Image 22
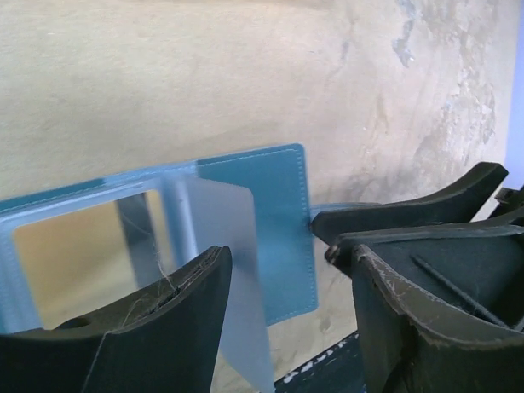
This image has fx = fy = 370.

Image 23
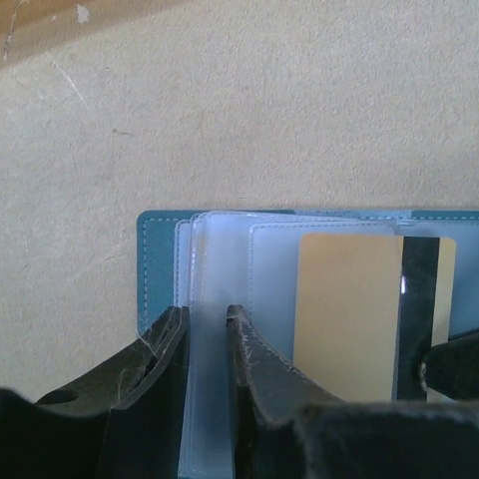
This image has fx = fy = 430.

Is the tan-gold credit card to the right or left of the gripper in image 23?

right

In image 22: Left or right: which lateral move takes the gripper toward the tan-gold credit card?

left

